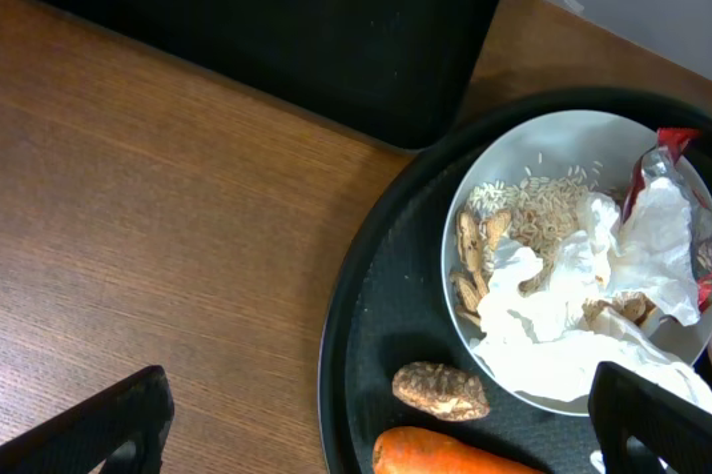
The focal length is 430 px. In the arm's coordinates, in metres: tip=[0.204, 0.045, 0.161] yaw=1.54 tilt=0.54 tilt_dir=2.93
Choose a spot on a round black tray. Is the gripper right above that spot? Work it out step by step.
Round black tray: at (387, 328)
Where the gripper would land: (352, 314)
Error right in the image: about 0.022 m
Error up in the image: about -0.009 m
Image right, in the arm's axes = (cos(yaw), sin(yaw)) = (cos(1.54), sin(1.54)) = (0.031, 1.000)
Image up, in the arm's axes = (-sin(yaw), cos(yaw)) = (-1.000, 0.031)
Move = error right * image right + error up * image up = 0.022 * (0.031, 1.000) + (-0.009) * (-1.000, 0.031) = (0.010, 0.022) m
Target = tip + move = (0.204, 0.045) + (0.010, 0.022) = (0.214, 0.067) m
Distance to move = sqrt(0.010^2 + 0.022^2) = 0.024 m
Lined up (within 0.02 m)? 0.024 >= 0.02, so no
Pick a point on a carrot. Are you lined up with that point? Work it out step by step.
Carrot: at (414, 452)
Where the gripper would land: (352, 314)
Error right in the image: about 0.036 m
Error up in the image: about -0.078 m
Image right, in the arm's axes = (cos(yaw), sin(yaw)) = (cos(1.54), sin(1.54)) = (0.031, 1.000)
Image up, in the arm's axes = (-sin(yaw), cos(yaw)) = (-1.000, 0.031)
Move = error right * image right + error up * image up = 0.036 * (0.031, 1.000) + (-0.078) * (-1.000, 0.031) = (0.079, 0.034) m
Target = tip + move = (0.204, 0.045) + (0.079, 0.034) = (0.283, 0.079) m
Distance to move = sqrt(0.079^2 + 0.034^2) = 0.086 m
Lined up (within 0.02 m)? 0.086 >= 0.02, so no
